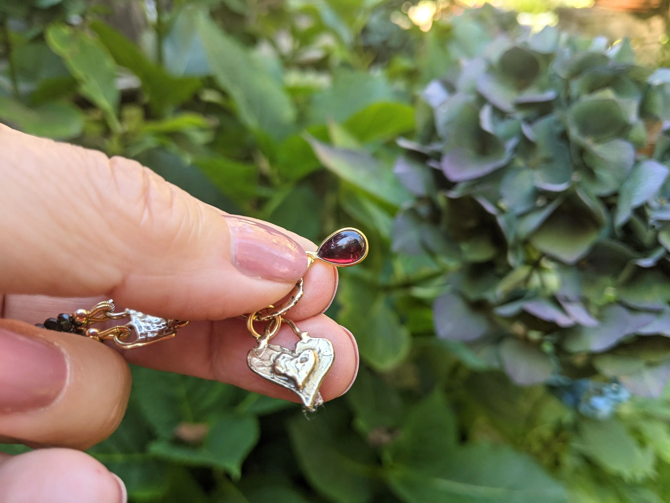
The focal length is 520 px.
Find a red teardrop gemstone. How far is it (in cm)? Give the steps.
Position in the image: (343, 248)
Edge pixels: (316, 255), (366, 242)
Size in the image = sqrt((366 - 316)^2 + (255 - 242)^2) = 52 px
Real size: about 1.0 cm
Distance from the camera = focal length * real size / size in the image = 520 * 1.0 / 52 = 10.0 cm
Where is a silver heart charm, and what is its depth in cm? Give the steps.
Position in the image: (295, 365)
Edge pixels: (248, 353), (325, 373)
Size in the image = sqrt((325 - 248)^2 + (373 - 353)^2) = 80 px
Real size: about 1.5 cm
Distance from the camera = focal length * real size / size in the image = 520 * 1.5 / 80 = 9.8 cm
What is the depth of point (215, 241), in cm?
9.0
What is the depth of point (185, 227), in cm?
8.6
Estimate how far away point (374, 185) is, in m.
0.146
